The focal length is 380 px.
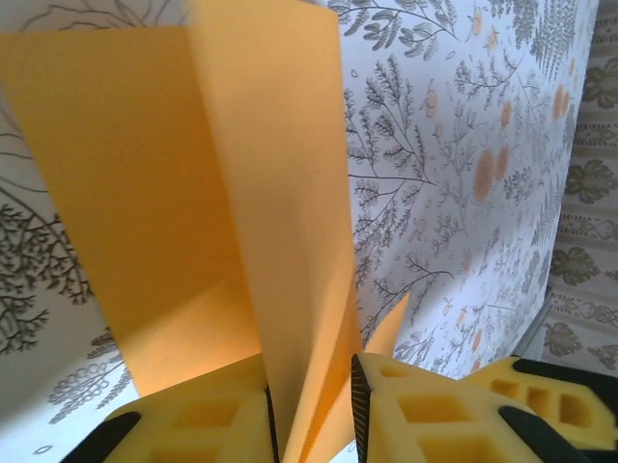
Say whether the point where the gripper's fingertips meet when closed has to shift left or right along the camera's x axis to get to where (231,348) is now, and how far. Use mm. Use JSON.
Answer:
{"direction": "left", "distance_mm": 29}

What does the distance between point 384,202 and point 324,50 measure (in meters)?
0.078

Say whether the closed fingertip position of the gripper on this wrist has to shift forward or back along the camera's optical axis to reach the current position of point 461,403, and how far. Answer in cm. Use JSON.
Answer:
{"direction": "back", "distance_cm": 2.7}

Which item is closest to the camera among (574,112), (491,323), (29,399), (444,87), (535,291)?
(29,399)

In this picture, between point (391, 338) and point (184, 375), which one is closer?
point (184, 375)

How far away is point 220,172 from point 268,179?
0.014m

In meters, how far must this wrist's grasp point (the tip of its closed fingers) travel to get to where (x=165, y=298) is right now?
0.047

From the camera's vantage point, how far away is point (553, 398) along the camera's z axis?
0.464 feet

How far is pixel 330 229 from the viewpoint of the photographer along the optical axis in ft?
0.466

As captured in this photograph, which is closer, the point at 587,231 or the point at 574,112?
the point at 574,112

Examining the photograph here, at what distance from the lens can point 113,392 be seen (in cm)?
10.0

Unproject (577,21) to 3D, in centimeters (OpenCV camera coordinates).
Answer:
(29.1, -23.0, 40.8)

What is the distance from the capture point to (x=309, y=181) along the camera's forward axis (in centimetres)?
12.7

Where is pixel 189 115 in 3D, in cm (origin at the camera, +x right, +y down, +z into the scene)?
(-3.3, -3.1, 9.9)

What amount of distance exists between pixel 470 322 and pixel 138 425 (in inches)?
12.45

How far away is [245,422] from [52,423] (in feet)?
0.201

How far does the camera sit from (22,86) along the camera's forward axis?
74mm

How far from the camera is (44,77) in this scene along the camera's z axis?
76 millimetres

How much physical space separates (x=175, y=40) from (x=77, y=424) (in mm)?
100

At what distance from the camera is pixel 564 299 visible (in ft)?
2.070

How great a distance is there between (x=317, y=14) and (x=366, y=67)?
0.034m

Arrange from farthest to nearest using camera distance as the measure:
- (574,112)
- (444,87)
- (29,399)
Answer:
(574,112)
(444,87)
(29,399)

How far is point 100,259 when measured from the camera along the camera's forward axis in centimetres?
9.1

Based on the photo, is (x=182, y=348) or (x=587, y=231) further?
(x=587, y=231)

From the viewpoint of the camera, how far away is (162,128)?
95 millimetres

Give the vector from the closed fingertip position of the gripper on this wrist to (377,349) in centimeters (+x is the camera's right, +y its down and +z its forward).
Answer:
(3.4, 3.0, 11.2)

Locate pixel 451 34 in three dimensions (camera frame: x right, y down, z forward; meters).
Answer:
(0.075, -0.106, 0.200)
